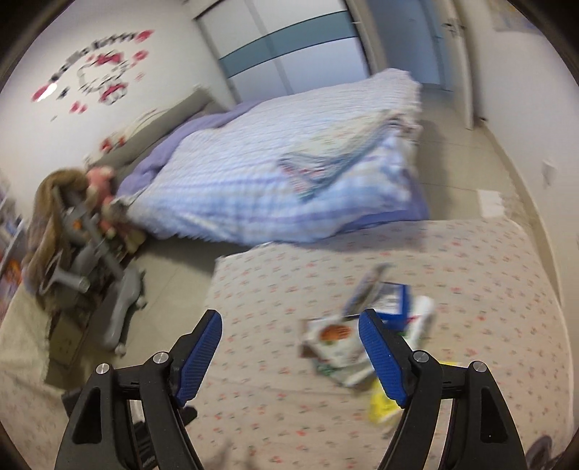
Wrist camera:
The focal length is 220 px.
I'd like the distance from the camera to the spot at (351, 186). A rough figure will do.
approximately 37 centimeters

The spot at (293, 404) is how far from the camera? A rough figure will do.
approximately 29 centimeters

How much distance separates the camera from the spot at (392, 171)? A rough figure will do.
approximately 34 centimeters

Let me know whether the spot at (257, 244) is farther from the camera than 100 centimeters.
nope

